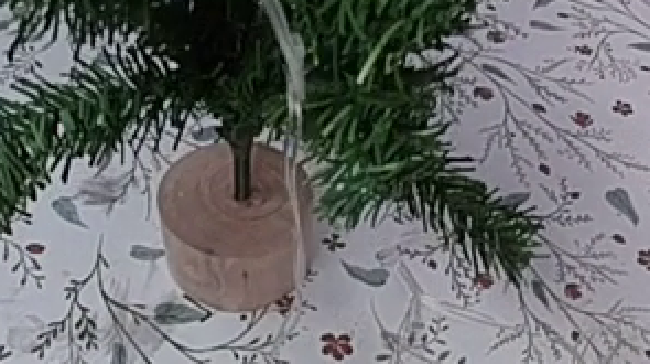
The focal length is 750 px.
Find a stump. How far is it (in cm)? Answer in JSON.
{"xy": [232, 250], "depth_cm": 36.0}
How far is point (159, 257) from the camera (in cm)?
41.3
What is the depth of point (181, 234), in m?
0.365
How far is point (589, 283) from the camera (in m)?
0.405
